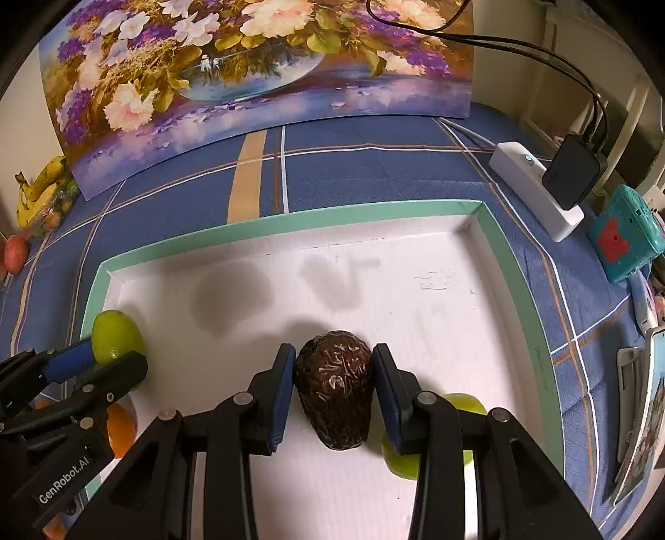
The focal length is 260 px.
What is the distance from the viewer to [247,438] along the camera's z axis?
0.204 ft

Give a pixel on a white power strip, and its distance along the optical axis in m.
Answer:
[536,187], 0.169 m

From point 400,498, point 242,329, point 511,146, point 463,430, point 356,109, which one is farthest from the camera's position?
point 356,109

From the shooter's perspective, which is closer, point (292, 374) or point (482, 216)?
point (292, 374)

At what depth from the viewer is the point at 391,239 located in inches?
6.56

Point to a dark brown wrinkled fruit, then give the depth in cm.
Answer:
(335, 399), 9.5 cm

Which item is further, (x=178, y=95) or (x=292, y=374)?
(x=178, y=95)

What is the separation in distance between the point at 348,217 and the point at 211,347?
0.378 feet

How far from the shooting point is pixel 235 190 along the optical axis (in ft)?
0.644

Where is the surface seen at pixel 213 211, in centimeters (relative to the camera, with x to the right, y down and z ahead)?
(-9.5, -6.0, 18.5)

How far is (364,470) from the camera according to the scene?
0.106 m

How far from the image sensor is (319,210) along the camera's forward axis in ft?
0.478

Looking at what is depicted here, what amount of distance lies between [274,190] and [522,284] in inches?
7.38

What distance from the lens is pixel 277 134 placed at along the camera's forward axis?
247 mm

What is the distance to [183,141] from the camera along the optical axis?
0.789ft

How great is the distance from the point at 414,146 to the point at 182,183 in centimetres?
24.5

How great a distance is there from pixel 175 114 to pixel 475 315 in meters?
0.361

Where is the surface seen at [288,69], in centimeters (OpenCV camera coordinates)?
(-4.7, -23.6, 20.3)

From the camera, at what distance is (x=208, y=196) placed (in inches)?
7.76
